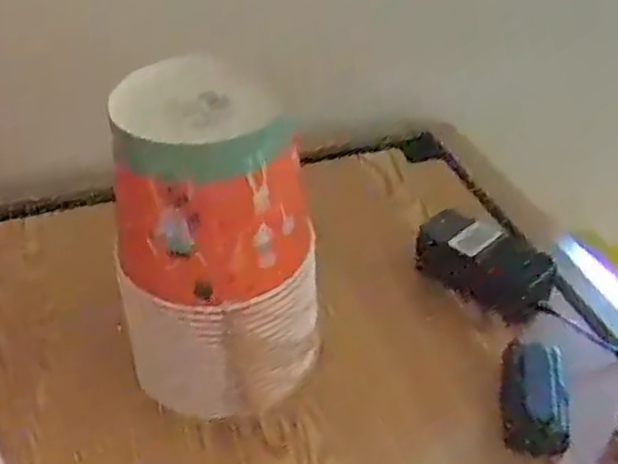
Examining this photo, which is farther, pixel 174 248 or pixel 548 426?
pixel 548 426

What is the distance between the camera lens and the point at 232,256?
54.8cm

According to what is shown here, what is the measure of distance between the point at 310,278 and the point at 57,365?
0.255 meters

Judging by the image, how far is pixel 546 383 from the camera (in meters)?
0.651

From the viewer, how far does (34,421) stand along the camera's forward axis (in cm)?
64.6

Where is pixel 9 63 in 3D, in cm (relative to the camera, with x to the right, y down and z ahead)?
(-33.9, -19.0, 86.9)

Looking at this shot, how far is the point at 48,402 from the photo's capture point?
664 mm

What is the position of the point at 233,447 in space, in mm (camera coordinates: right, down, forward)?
(-61, 174, 623)

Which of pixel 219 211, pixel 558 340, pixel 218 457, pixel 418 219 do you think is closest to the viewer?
pixel 219 211

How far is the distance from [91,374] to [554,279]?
0.432m

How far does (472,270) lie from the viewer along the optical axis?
2.449ft

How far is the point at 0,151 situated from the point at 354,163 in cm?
41.3

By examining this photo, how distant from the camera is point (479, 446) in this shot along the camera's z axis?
62.8 cm

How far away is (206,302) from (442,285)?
0.303 meters

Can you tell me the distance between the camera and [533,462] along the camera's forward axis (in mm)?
607

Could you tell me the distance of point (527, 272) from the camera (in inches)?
28.93

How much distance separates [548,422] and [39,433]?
1.361 feet

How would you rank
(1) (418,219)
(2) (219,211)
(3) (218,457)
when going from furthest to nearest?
1. (1) (418,219)
2. (3) (218,457)
3. (2) (219,211)

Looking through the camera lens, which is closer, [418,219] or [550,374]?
[550,374]

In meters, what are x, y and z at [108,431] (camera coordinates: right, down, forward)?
(-0.166, 0.164, 0.635)

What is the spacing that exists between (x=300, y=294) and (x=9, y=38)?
49.3 cm

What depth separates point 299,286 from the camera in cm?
61.4

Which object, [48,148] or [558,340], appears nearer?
[558,340]
